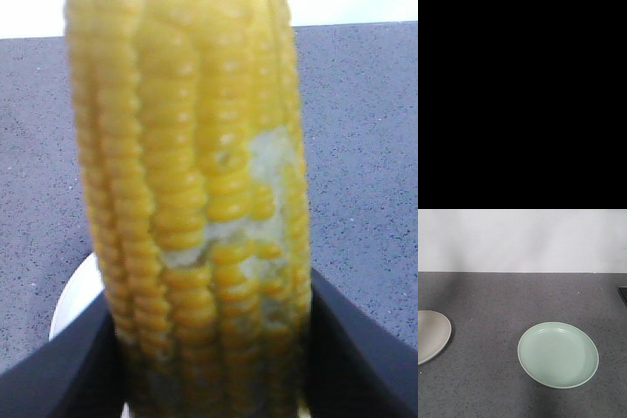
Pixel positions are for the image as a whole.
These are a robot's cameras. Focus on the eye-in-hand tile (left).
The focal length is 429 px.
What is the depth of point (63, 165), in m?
0.461
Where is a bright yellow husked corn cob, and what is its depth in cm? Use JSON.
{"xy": [198, 218], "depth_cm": 7.8}
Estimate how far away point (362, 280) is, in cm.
40.6
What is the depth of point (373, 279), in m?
0.407
